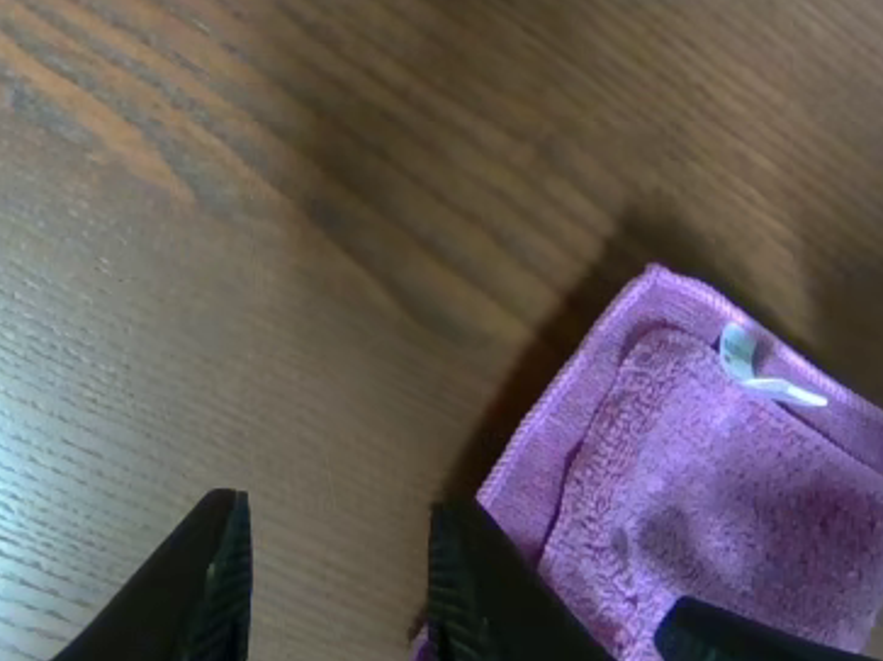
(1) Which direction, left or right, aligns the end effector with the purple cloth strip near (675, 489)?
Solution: right
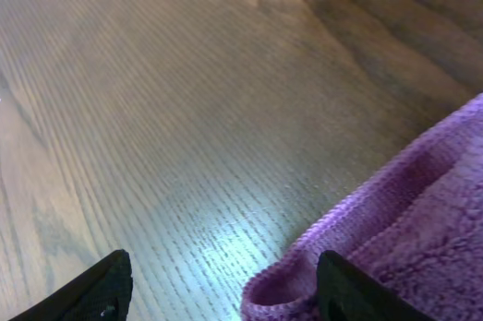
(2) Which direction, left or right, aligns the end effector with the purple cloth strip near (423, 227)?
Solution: right
